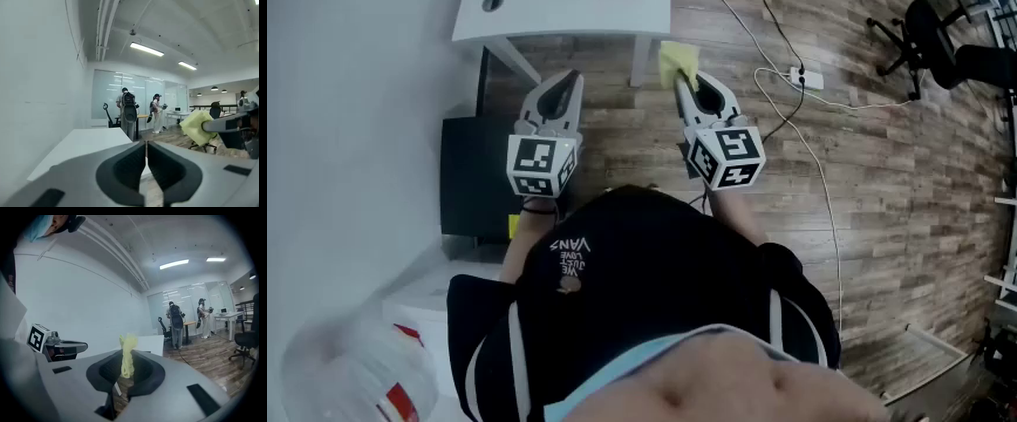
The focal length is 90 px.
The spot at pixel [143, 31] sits 2.30 m from the camera.
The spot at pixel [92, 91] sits 2.83 m from the camera.
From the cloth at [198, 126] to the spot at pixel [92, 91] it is 3.04 m.
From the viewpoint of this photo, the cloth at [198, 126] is 0.16 m away.
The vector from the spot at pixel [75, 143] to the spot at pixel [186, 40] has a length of 4.11 m.
